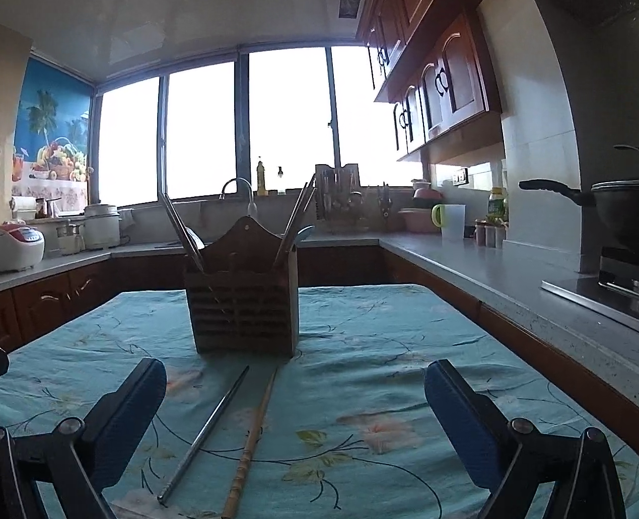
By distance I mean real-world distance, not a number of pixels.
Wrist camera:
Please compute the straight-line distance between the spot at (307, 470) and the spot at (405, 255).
34.1 inches or so.
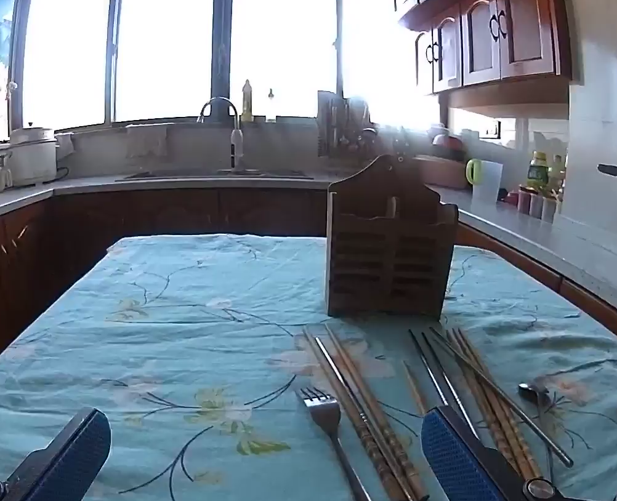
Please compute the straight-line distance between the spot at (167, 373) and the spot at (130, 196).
48.9 inches or so.
